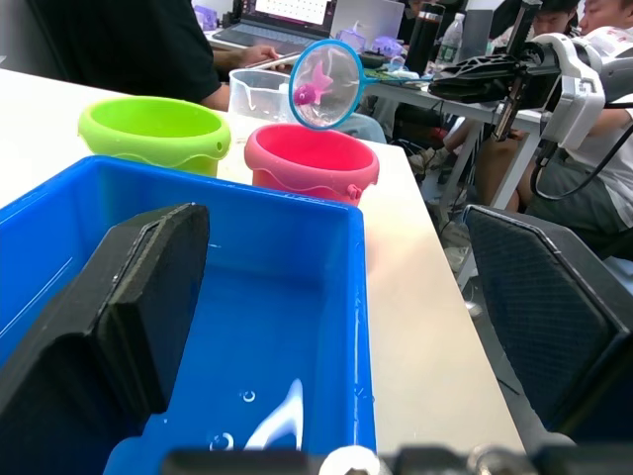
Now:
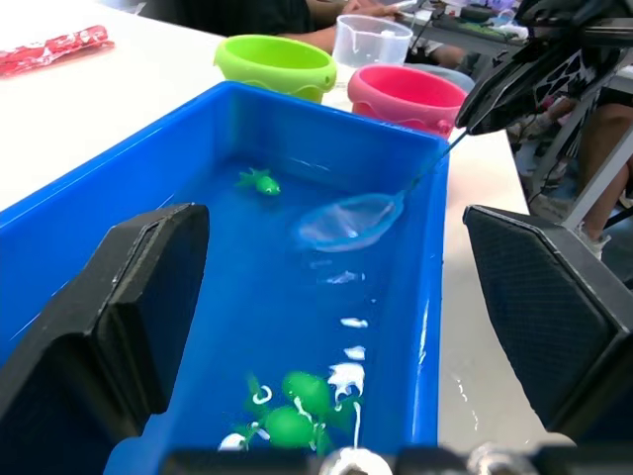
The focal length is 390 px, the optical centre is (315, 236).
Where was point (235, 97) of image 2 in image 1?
[105, 173]
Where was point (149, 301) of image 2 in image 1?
on the gripper
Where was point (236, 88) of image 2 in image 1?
[105, 164]
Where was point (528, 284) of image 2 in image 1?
on the gripper
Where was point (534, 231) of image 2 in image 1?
on the gripper
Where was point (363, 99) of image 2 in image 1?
[263, 166]
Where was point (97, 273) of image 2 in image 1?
on the gripper
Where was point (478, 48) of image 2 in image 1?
[375, 92]
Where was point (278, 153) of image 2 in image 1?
hidden
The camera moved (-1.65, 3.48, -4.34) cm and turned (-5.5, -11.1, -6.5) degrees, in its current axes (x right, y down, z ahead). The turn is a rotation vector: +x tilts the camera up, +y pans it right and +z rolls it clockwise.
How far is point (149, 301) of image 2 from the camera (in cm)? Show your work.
Match in image 1: it moves with the camera, so can't triangulate
Depth by eye ≈ 6.1 cm
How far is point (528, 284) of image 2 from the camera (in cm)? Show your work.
Match in image 1: it moves with the camera, so can't triangulate
Depth by eye ≈ 7.2 cm
